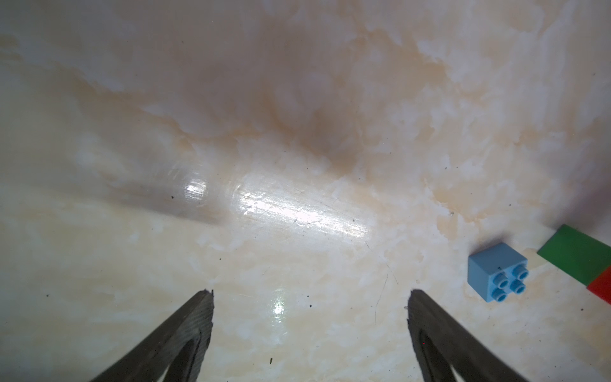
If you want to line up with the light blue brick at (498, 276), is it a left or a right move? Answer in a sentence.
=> Relative to the end effector, the light blue brick at (498, 276) falls on the right.
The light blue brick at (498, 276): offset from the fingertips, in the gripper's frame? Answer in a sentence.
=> In the end effector's own frame, reaching the light blue brick at (498, 276) takes a move of 14.2 cm right, 4.0 cm down and 5.0 cm forward.
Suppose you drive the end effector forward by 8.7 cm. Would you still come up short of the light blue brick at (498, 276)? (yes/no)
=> No.
